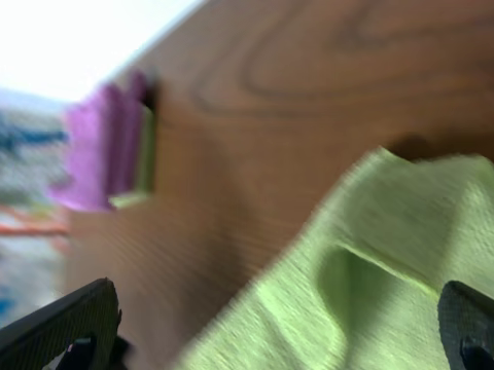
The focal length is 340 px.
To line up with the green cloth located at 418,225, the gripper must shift right.
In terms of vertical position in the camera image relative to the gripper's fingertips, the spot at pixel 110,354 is further down.
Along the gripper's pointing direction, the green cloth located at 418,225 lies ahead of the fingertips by 50 millimeters.
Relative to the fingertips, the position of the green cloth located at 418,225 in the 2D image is higher.
